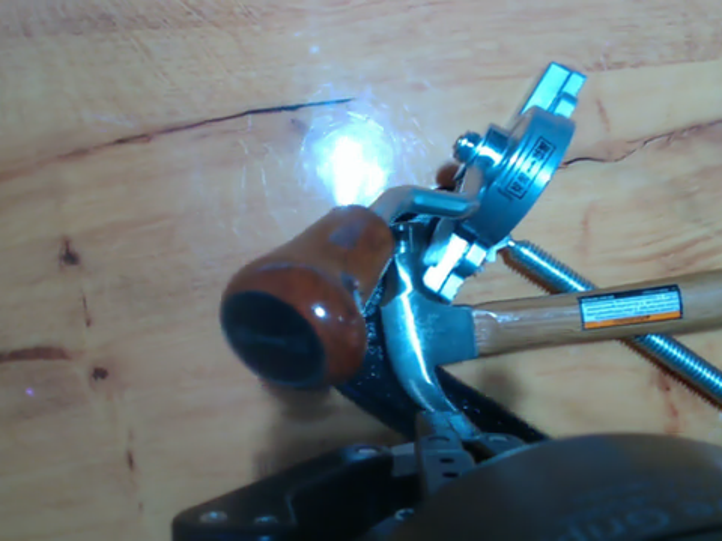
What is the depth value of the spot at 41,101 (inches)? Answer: 16.0
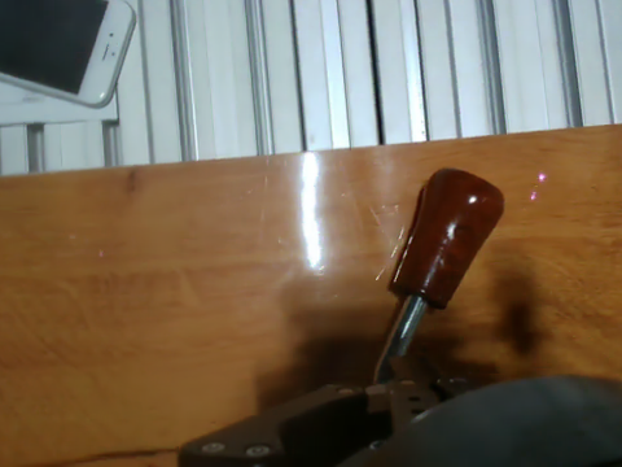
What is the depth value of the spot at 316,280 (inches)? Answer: 13.4
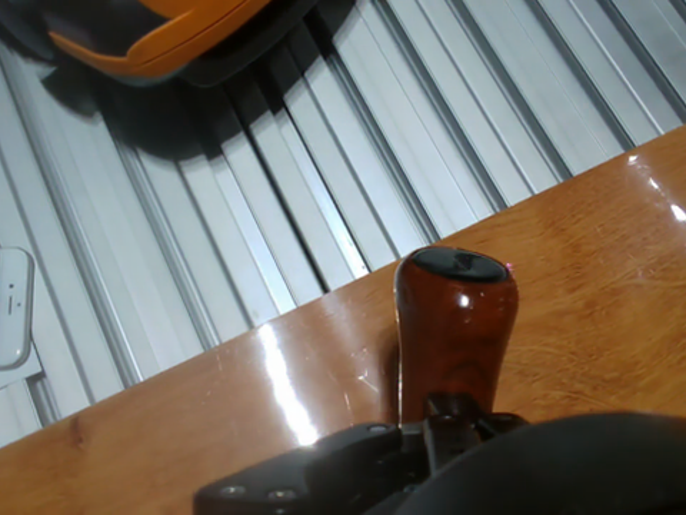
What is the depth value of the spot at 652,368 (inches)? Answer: 13.9
